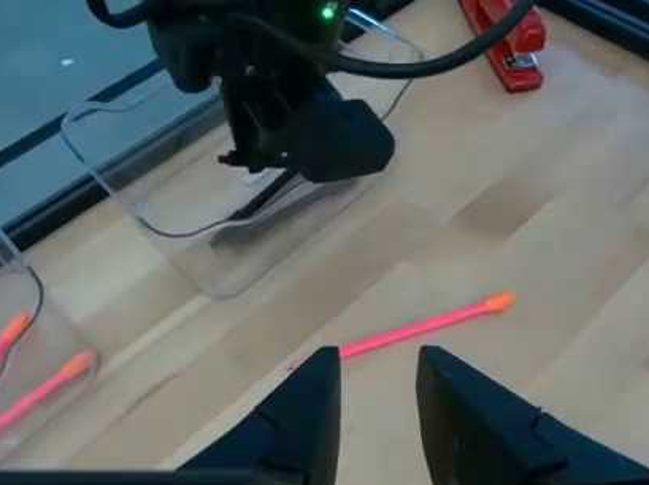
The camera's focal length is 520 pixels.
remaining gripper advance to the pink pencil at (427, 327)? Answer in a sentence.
It's 27.5 cm.

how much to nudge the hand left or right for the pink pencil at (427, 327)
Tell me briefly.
Something like 6.6 cm to the right.

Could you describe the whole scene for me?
A wooden tabletop is seen from a camera on a robot, with the dark jaws of a gripper at the bottom edge and another dark robot arm with a green light at the top. A pink stick with an orange tip lies on the table, and more like it are in a clear container on the left. Another clear container sits under the upper arm with something dark in it, and a red stapler is near the top right.

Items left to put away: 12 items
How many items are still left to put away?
12 items

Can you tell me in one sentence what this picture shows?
A dark robot gripper hovers over a light wooden table with a pink stick with an orange tip, clear plastic containers and a red stapler on it.

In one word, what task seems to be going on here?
Sorting

